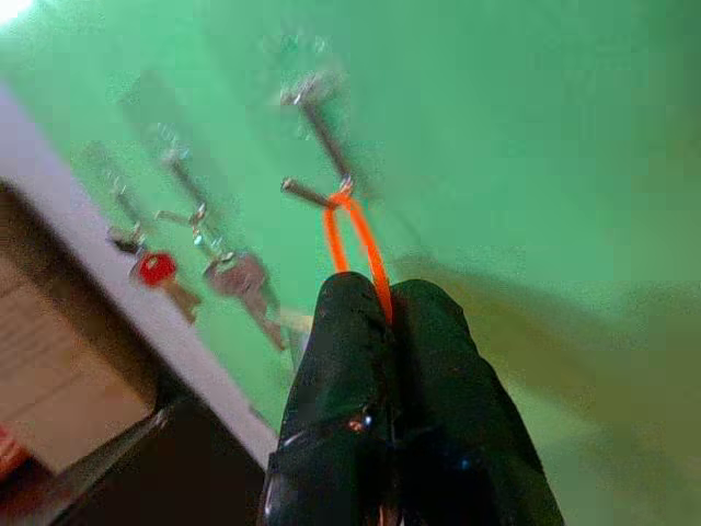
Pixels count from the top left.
Which lies at the greater depth: pixel <496, 110> or pixel <449, 247>?
a: pixel <496, 110> b: pixel <449, 247>
b
Using depth, how far is pixel <549, 254> from pixel <436, 203>?
a: 23 mm b: 46 mm
a
Need the camera-distance difference: pixel <27, 359> minus pixel <436, 203>.
a: 512 mm b: 1098 mm
a
Need the closer of pixel <549, 254> and pixel <290, 288> to the camera.
a: pixel <549, 254> b: pixel <290, 288>
a
Pixel <290, 288> from pixel <535, 190>, distance?
a: 47 mm b: 21 mm c: 102 mm
c
